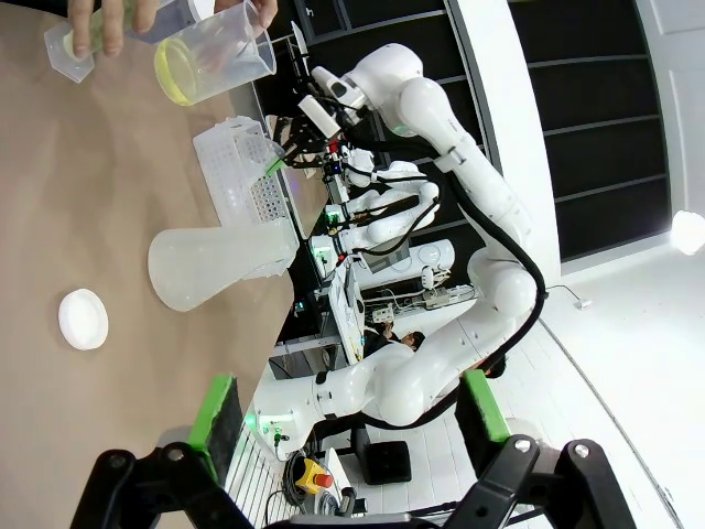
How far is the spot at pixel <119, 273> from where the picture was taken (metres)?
0.37 metres from the camera.
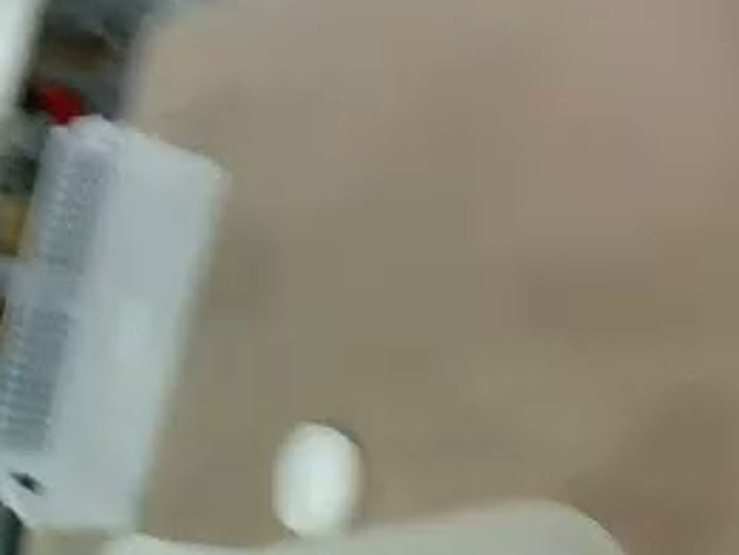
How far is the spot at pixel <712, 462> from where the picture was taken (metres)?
0.32 metres from the camera.
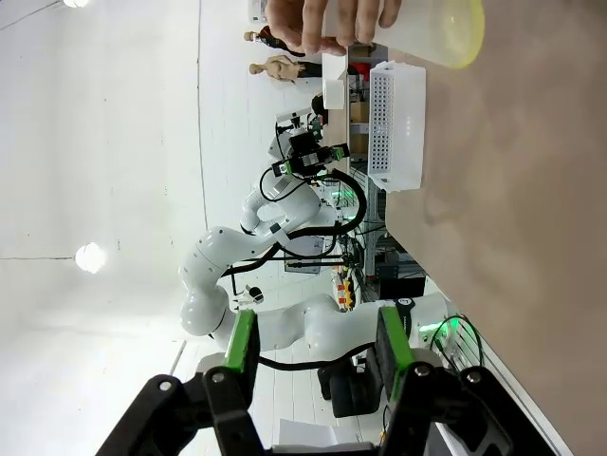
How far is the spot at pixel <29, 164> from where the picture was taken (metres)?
3.36 metres from the camera.
